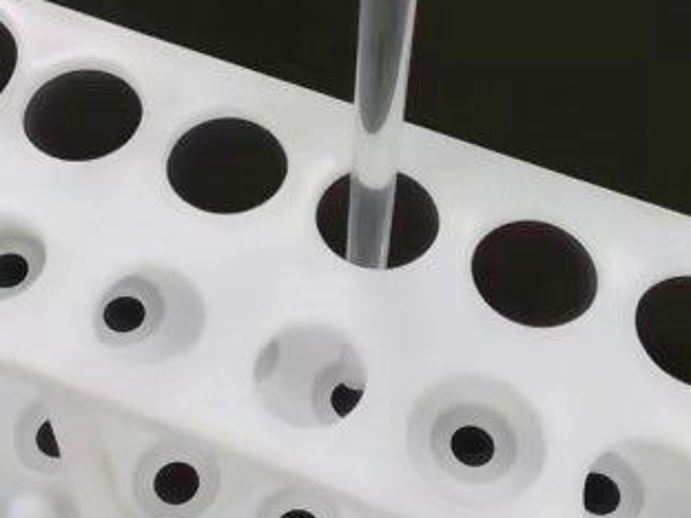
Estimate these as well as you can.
Q1. Find the depth of the white rack at (652, 264). I need it in millimeters.
A1. Roughly 237 millimeters.

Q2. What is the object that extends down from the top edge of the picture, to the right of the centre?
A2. A clear, tube-like object

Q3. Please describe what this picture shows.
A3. The picture shows a close view of a white rack with rows of round holes, with a clear, tube-like object standing in one of the holes against a dark background.

Q4. Which sits further from the lens, point (233, 209) or point (444, 397)?
A4. Point (233, 209).

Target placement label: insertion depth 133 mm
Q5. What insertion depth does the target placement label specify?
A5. The label specifies an insertion depth of 133 mm.

